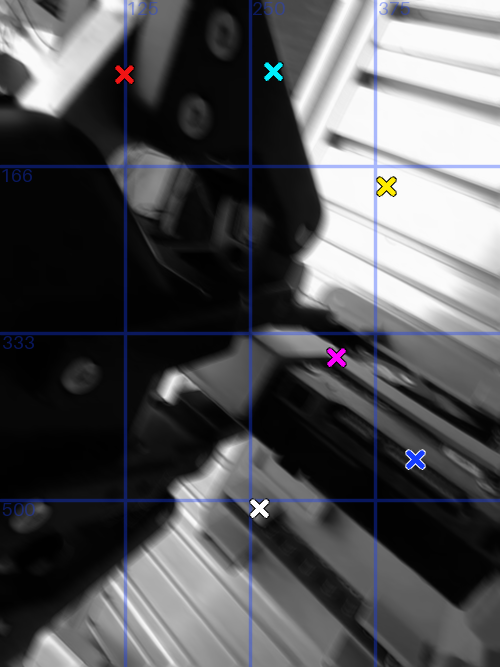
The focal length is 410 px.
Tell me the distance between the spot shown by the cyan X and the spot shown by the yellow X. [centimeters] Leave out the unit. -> 19.4
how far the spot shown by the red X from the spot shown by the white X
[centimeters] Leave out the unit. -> 25.9
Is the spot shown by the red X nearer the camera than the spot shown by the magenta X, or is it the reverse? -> spot shown by the red X
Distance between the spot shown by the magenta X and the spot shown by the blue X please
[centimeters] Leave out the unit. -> 5.3
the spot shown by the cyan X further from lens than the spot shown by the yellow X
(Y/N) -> N
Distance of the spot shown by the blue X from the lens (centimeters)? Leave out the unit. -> 10.2
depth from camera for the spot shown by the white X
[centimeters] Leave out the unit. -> 27.0
